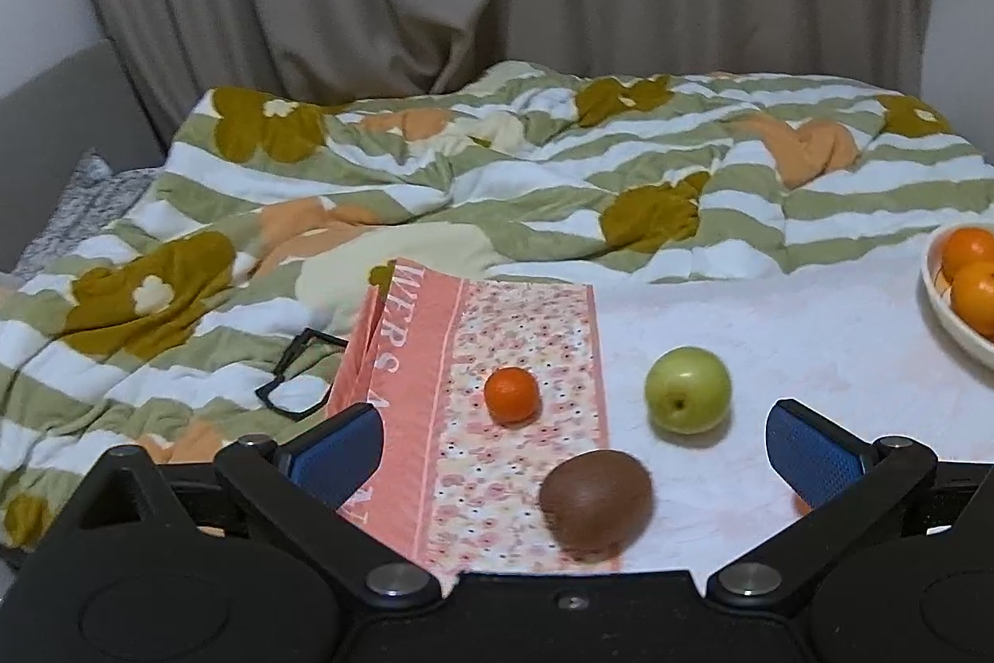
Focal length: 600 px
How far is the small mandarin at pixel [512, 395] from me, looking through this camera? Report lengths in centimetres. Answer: 37 centimetres
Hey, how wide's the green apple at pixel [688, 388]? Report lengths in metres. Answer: 0.05 metres
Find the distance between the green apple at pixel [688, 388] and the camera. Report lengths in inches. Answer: 13 inches
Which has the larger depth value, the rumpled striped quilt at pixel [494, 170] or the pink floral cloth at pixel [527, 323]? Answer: the rumpled striped quilt
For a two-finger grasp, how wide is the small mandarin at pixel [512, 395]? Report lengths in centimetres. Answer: 4 centimetres
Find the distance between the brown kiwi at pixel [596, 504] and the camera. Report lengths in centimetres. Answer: 29 centimetres
